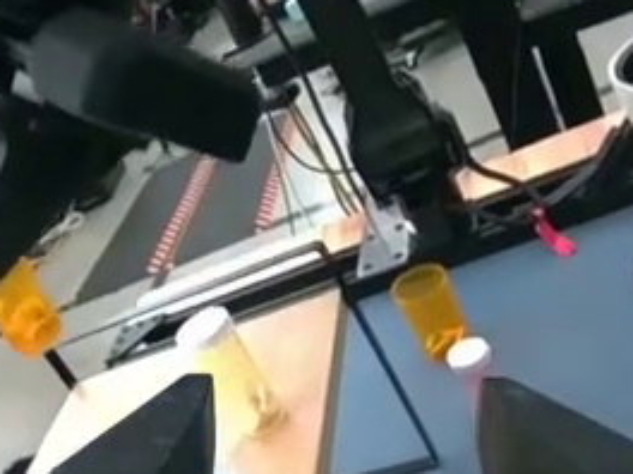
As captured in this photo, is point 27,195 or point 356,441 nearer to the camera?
point 27,195

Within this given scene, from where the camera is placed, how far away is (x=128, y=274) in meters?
3.289

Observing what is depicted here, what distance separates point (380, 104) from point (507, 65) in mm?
488

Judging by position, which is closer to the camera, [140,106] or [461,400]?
[140,106]

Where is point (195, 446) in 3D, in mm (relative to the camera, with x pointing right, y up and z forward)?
(-14, -24, 87)

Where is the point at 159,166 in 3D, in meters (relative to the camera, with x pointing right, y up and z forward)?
(-0.890, 0.394, 4.353)

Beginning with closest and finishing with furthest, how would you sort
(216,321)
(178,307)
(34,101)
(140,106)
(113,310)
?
(140,106) → (34,101) → (216,321) → (178,307) → (113,310)

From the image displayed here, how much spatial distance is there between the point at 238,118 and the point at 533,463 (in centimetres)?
15.7

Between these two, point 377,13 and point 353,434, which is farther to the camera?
point 377,13

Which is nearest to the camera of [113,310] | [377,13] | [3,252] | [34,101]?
[34,101]

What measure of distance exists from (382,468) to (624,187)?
309 millimetres

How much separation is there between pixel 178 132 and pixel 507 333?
0.422 metres

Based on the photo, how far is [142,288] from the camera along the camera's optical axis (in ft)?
10.170

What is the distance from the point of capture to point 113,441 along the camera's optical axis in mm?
81

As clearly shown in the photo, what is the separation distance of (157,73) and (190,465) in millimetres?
139

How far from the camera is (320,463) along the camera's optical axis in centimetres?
33.5

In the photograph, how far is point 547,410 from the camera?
92 mm

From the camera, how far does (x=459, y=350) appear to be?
49.3 centimetres

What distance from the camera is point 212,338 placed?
340mm

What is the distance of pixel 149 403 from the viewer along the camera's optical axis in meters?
0.094

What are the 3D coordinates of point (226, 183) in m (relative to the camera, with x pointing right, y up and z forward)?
(-0.435, 0.253, 3.703)

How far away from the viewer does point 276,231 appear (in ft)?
9.784

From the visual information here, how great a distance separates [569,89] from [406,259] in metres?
0.469
